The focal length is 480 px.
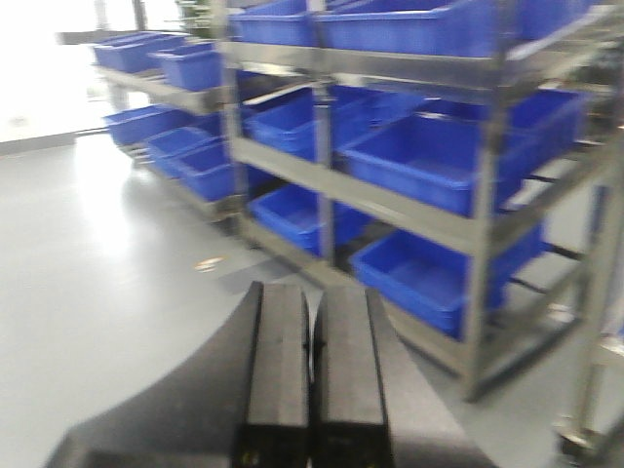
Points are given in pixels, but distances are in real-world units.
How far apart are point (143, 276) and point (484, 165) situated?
1.56 metres

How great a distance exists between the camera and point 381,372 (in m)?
0.08

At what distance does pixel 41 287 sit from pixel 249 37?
4.490 ft

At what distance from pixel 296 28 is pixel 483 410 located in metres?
1.25

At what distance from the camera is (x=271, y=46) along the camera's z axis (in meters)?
1.55

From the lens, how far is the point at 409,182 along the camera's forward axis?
1.36 metres

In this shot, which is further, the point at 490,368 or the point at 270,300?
the point at 490,368

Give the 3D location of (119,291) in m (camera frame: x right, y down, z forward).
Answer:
(-0.758, 0.328, 2.034)

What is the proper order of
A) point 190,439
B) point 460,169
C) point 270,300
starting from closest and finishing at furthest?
point 190,439
point 270,300
point 460,169

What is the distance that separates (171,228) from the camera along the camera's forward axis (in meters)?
2.58

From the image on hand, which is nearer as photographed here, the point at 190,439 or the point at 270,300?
the point at 190,439

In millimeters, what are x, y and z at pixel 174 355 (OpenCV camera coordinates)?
(-433, 489, 1665)

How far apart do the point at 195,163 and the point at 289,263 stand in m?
0.76

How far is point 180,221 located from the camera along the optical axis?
2662mm

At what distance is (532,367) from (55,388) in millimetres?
1533

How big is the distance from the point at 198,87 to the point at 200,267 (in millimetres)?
799

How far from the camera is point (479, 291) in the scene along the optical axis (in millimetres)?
1267

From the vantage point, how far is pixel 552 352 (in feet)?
5.45

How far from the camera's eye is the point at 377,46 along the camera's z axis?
3.914 ft

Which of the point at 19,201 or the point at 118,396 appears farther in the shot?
the point at 19,201

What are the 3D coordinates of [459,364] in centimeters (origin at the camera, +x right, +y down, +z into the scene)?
(46.7, 44.4, 142.7)

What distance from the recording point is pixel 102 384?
5.070 feet

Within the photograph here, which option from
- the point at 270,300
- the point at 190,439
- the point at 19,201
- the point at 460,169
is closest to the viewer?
the point at 190,439
